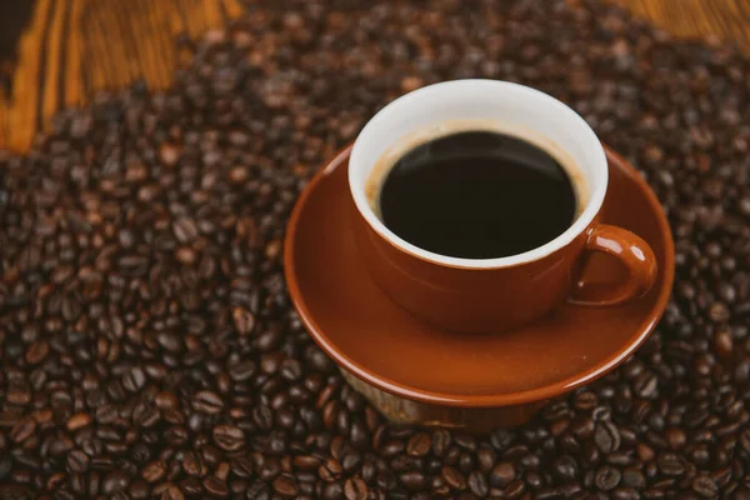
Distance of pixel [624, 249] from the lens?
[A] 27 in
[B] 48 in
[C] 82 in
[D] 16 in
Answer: D
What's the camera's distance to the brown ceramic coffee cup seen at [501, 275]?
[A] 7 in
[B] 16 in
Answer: B
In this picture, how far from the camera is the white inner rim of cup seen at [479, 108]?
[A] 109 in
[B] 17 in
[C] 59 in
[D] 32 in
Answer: B
